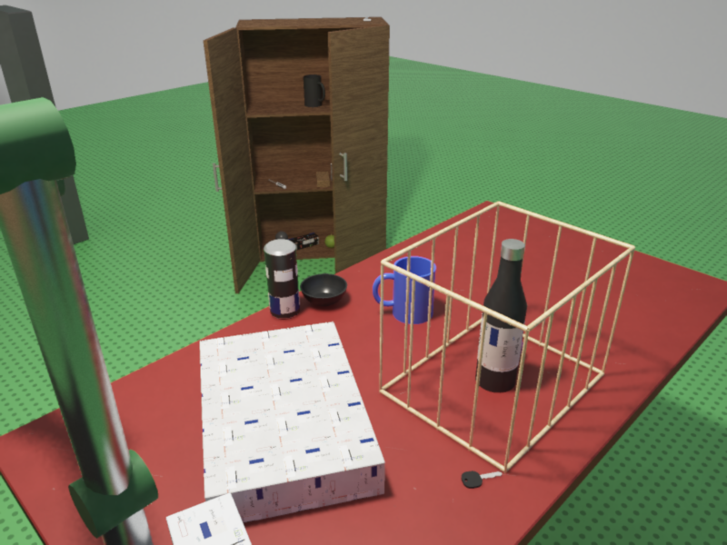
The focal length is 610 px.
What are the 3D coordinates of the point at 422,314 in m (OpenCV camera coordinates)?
(0.100, 0.072, 1.049)

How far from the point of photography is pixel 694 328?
104.3cm

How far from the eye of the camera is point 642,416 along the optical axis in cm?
178.1

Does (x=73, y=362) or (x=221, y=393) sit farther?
(x=221, y=393)

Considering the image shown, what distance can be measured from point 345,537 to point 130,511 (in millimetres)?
256

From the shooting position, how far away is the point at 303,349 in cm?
90.6

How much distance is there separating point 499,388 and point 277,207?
1.928 meters

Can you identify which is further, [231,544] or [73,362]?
[231,544]

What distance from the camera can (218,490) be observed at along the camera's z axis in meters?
0.683

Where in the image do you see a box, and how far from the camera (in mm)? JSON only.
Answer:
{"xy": [285, 423], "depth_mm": 773}

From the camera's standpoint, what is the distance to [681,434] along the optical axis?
171.8 cm

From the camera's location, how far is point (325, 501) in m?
0.726

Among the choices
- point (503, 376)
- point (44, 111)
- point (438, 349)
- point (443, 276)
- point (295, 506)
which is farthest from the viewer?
point (443, 276)

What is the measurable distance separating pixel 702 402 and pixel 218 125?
174.6 cm

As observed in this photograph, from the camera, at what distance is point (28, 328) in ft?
7.138

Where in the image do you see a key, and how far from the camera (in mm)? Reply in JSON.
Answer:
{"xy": [476, 479], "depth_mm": 760}

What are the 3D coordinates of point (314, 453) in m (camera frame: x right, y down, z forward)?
(-0.058, 0.215, 0.729)

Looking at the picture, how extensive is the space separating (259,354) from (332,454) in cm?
22.5

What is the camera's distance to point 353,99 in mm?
2191

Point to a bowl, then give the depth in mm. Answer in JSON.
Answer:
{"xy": [323, 289], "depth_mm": 1142}

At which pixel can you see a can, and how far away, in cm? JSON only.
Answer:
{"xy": [282, 279], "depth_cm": 102.4}
